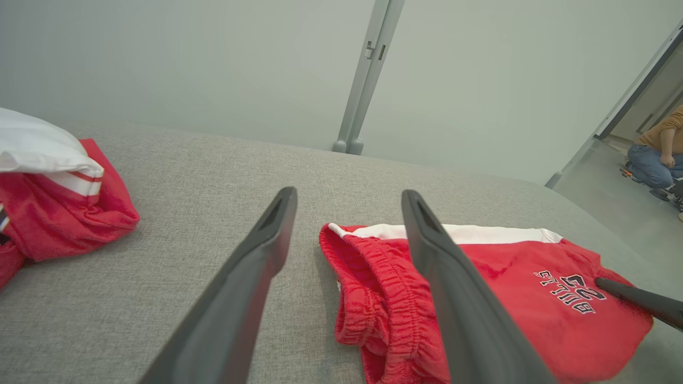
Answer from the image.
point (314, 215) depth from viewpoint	26.7 cm.
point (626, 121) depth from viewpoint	292.9 cm.
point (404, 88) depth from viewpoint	67.7 cm.
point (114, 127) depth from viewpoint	31.7 cm.
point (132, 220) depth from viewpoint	17.8 cm.
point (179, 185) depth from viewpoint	25.0 cm.
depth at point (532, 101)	78.9 cm.
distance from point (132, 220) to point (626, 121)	458.2 cm.
